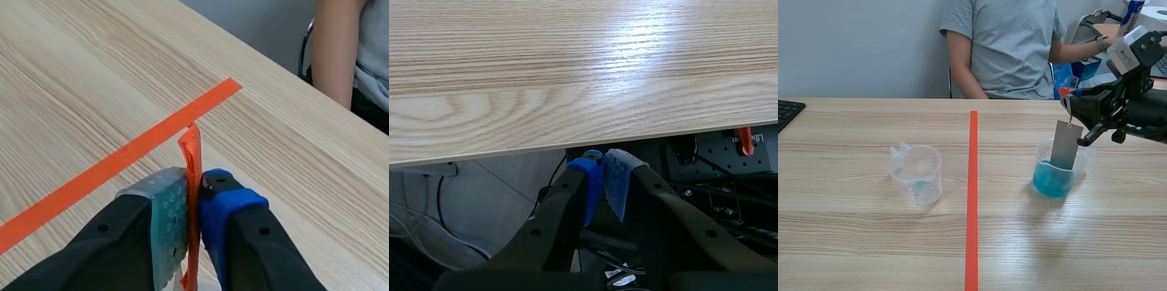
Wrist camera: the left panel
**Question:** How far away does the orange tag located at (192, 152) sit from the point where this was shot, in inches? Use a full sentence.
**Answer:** The camera sees the orange tag located at (192, 152) at a depth of 4.8 inches.

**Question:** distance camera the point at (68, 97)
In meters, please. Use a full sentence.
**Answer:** The estimated depth of the point at (68, 97) from the camera is 0.401 meters.

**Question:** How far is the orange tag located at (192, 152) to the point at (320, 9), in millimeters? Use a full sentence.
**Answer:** The straight-line distance between the orange tag located at (192, 152) and the point at (320, 9) is 656 millimeters.

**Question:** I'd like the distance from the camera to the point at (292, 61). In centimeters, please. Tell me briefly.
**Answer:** The point at (292, 61) is at a depth of 102.4 centimeters.

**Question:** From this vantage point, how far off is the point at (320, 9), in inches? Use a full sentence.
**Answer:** Measured from the camera, the point at (320, 9) is 27.2 inches away.

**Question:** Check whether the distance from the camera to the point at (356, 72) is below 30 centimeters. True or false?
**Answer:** False

